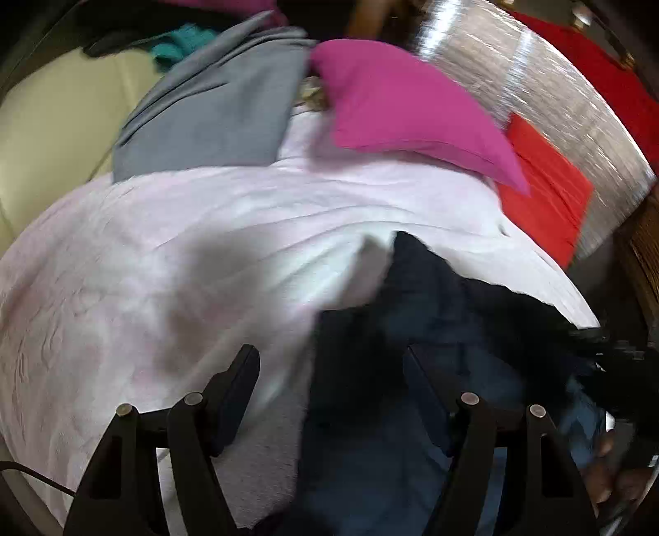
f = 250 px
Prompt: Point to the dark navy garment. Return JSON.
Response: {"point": [390, 372]}

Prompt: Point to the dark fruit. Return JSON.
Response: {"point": null}

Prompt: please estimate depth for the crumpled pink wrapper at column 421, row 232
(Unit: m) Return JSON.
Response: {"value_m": null}

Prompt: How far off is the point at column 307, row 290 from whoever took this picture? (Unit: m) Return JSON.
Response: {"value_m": 0.199}

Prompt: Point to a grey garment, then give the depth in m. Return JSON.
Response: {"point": [222, 107], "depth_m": 0.267}

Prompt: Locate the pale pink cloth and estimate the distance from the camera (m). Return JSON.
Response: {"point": [165, 248], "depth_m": 0.192}

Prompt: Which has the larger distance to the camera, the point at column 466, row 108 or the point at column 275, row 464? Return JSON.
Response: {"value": "point at column 466, row 108"}

